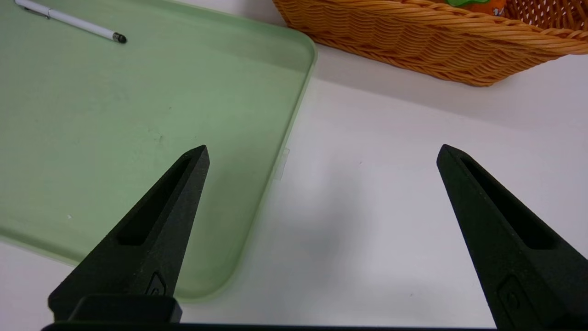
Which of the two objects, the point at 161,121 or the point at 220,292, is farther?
the point at 161,121

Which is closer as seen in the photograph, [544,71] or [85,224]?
[85,224]

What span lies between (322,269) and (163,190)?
159 mm

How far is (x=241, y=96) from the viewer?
284mm

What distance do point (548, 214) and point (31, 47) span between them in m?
0.511

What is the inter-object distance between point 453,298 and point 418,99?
0.586 ft

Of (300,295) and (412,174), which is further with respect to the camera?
(412,174)

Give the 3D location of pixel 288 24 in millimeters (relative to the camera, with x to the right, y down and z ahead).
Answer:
(-8, -147, 305)

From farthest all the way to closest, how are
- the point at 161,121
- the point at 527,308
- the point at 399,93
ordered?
the point at 399,93 > the point at 161,121 > the point at 527,308

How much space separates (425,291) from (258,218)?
0.445 ft

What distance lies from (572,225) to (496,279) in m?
0.236

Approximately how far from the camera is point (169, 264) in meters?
0.082

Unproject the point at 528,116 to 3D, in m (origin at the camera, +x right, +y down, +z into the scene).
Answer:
(0.226, -0.050, 0.287)

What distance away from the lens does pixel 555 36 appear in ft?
0.693

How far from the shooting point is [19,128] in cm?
26.4

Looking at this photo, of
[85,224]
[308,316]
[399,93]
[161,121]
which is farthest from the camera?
[399,93]

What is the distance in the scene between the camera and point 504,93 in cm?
29.8

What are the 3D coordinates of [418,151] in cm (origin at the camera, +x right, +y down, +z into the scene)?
(10.9, -1.5, 26.7)

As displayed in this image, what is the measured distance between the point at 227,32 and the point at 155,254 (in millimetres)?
300

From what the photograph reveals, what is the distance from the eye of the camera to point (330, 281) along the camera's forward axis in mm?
218

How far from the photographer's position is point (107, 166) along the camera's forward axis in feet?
0.822

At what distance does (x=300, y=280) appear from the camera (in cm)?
21.8

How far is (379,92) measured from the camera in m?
0.294
